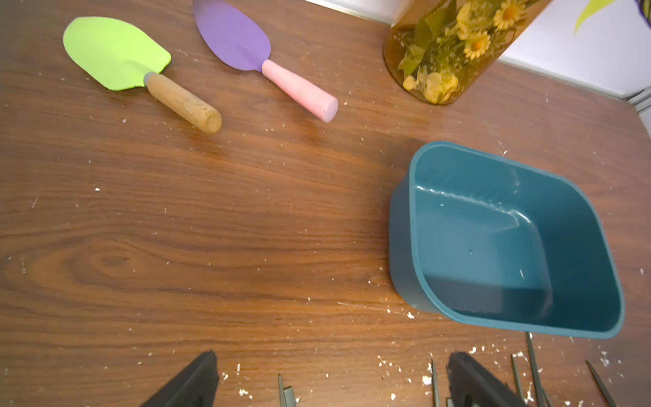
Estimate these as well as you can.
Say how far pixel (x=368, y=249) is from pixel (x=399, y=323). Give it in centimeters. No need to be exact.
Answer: 8 centimeters
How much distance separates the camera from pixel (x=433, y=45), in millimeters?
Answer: 311 millimeters
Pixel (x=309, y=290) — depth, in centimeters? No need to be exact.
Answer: 22 centimeters
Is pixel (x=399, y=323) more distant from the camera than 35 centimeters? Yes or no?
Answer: no
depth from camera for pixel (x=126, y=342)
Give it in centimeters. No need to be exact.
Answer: 18 centimeters
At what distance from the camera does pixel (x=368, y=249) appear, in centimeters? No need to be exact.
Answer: 25 centimeters
